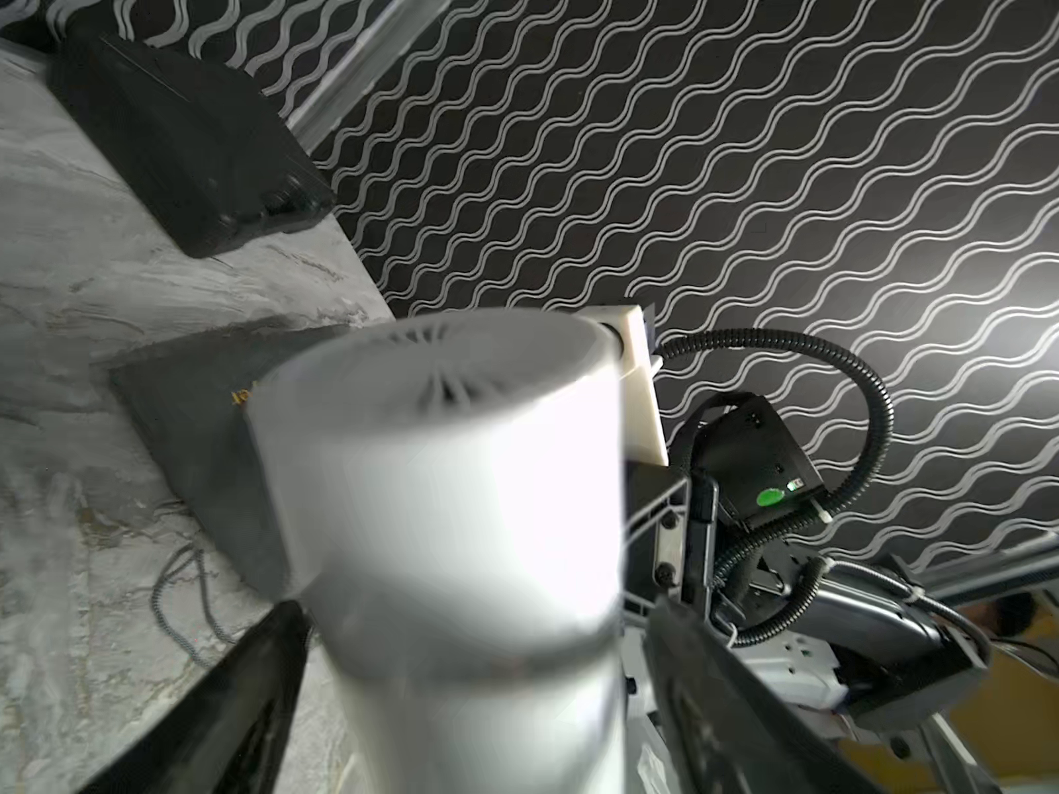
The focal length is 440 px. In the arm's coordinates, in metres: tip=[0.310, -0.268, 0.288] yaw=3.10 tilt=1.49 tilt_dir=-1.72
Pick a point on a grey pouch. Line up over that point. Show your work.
Grey pouch: pixel (186, 412)
Where the gripper would land: below the image
Gap right in the image: about -0.048 m
Gap up in the image: about 0.208 m
Image right, in the arm's axes = (cos(yaw), sin(yaw)) = (cos(3.10), sin(3.10)) = (-0.999, 0.042)
Image up, in the arm's axes = (-sin(yaw), cos(yaw)) = (-0.042, -0.999)
Move = gap right * image right + gap up * image up = -0.048 * (-0.999, 0.042) + 0.208 * (-0.042, -0.999) = (0.039, -0.210) m
New position = tip + move = (0.310, -0.268) + (0.039, -0.210) = (0.349, -0.478) m
Distance to move = sqrt(0.039^2 + (-0.210)^2) = 0.214 m
Lined up already (within 0.02 m)? 0.214 >= 0.02, so no
